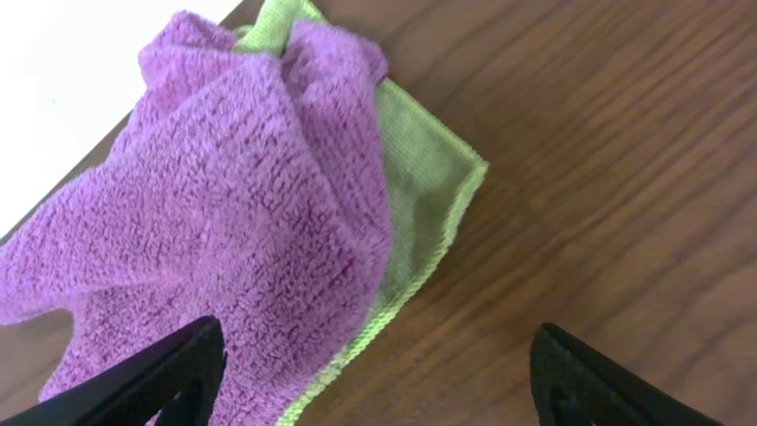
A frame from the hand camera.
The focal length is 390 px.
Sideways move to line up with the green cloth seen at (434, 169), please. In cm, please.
right 2.3
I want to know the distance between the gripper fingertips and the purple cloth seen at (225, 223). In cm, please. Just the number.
6.6
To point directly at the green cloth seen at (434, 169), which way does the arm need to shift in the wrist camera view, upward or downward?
up
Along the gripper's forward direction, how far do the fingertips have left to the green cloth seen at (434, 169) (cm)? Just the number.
7.5
